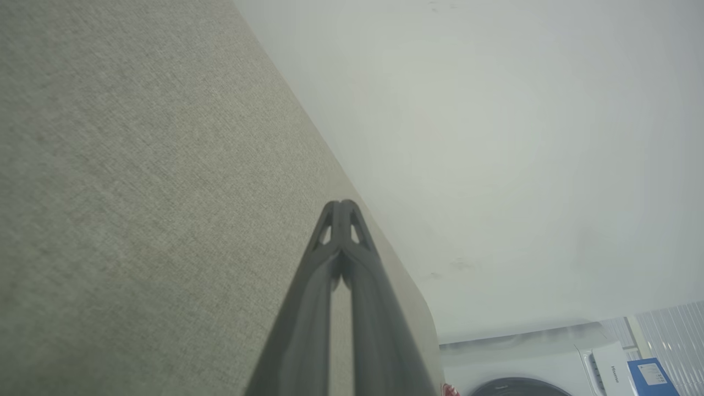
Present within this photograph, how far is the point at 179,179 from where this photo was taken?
177mm

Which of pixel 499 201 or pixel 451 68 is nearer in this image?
pixel 451 68

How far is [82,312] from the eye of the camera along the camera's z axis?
0.378 feet

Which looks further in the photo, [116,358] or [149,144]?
[149,144]

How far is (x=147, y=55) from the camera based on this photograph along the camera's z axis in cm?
18.6

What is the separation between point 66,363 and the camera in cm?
10.5

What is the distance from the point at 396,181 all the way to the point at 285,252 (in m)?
0.488

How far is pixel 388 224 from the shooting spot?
0.778m

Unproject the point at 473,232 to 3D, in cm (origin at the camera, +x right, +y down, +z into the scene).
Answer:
(35.4, 12.5, 77.4)

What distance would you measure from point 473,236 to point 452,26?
0.556 m

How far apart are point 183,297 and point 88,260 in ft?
0.171

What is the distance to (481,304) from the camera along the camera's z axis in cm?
96.8

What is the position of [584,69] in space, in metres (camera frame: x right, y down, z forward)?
(0.467, -0.240, 0.513)

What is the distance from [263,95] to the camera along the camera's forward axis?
311 millimetres

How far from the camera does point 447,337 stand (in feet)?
3.686

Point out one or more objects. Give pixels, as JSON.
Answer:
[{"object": "blue box", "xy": [652, 376]}, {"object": "washing machine", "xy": [522, 363]}]

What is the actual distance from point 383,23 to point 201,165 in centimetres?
45.3

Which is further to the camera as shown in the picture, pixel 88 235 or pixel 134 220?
pixel 134 220
